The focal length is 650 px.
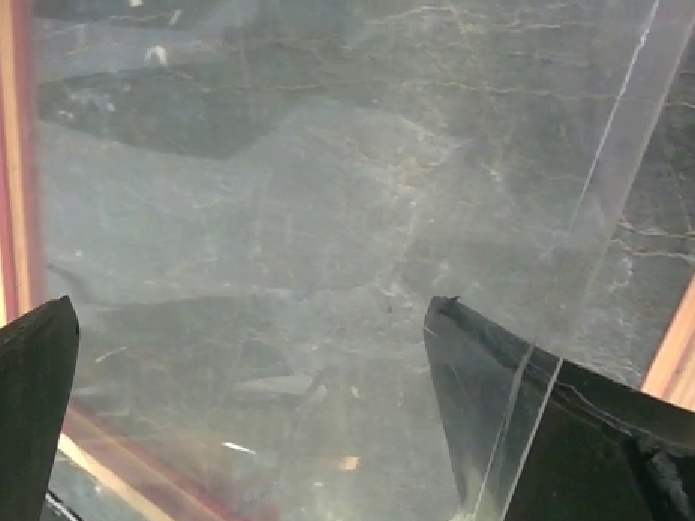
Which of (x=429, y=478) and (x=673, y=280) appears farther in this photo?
(x=429, y=478)

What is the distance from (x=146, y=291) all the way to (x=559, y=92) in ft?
0.687

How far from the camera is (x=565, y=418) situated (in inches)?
3.48

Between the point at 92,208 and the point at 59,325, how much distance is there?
0.202 metres

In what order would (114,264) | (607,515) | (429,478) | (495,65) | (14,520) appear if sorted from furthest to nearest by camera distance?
(114,264) > (429,478) > (495,65) > (14,520) > (607,515)

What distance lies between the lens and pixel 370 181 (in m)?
0.228

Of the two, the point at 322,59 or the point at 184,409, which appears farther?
the point at 184,409

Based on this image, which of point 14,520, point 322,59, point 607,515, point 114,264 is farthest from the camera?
point 114,264

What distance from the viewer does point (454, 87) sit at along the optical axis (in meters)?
0.203

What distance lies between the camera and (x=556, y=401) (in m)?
0.092

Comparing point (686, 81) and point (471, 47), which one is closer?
point (686, 81)

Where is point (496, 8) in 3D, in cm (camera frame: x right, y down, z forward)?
(4.2, -7.2, 19.0)

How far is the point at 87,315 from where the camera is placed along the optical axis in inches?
13.57

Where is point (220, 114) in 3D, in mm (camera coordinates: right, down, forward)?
(-50, -58, 251)

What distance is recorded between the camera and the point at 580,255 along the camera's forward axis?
7.98 inches

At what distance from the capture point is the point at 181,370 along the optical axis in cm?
31.6

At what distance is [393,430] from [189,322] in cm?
10.7

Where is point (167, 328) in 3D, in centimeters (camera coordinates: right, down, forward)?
(-9.0, 3.4, 31.2)

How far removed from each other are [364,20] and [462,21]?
0.032m

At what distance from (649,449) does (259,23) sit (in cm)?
19.8

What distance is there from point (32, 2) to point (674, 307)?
28.8cm

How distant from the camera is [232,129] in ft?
0.821

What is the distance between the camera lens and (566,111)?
190mm
